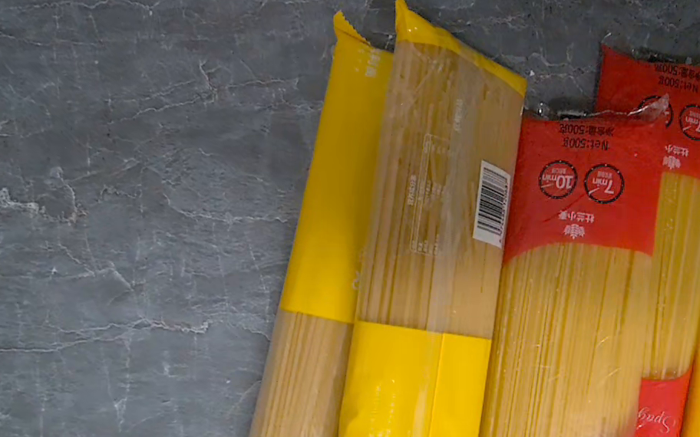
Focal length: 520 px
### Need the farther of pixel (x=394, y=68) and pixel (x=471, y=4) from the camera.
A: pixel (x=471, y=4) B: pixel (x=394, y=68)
A

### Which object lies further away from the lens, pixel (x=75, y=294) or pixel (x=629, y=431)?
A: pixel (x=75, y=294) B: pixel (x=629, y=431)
A

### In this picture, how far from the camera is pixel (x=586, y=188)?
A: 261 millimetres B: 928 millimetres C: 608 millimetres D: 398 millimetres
A

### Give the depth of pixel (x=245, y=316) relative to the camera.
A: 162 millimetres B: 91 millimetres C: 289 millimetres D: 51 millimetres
C

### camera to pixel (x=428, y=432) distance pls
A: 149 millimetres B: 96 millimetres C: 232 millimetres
C

